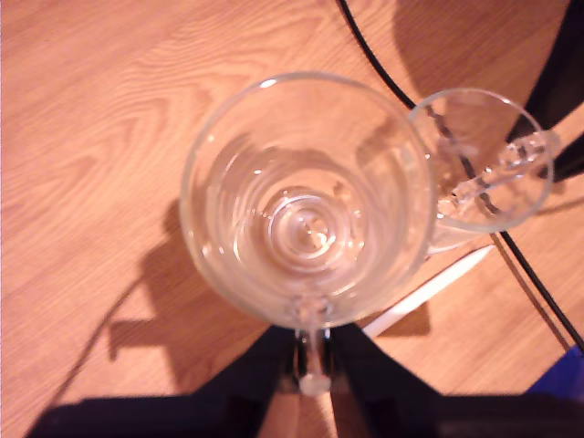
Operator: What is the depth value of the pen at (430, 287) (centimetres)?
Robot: The camera is 25.9 centimetres from the pen at (430, 287).
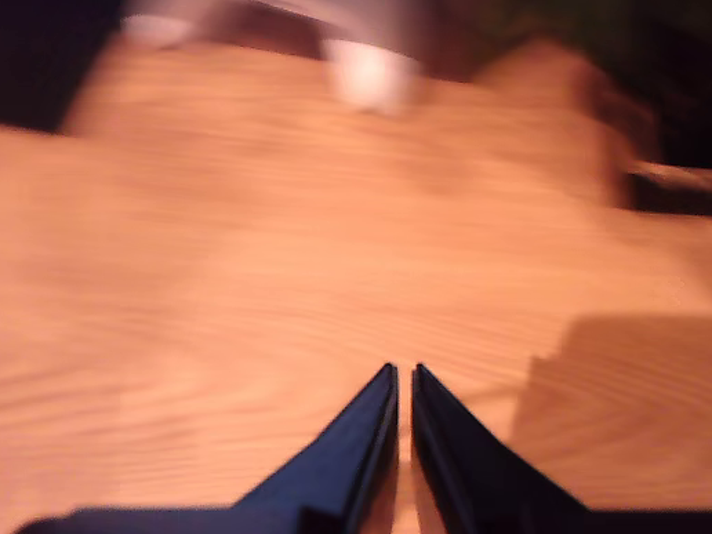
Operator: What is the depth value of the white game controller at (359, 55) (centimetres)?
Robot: The camera is 33.4 centimetres from the white game controller at (359, 55).
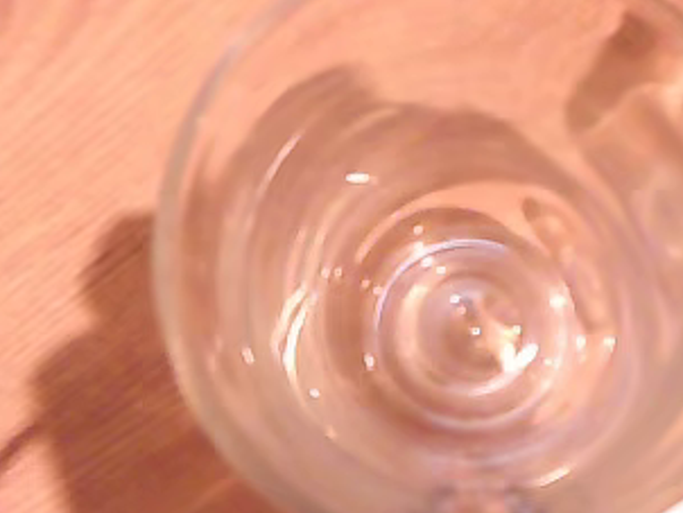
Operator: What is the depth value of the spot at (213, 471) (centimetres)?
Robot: The camera is 23.5 centimetres from the spot at (213, 471).
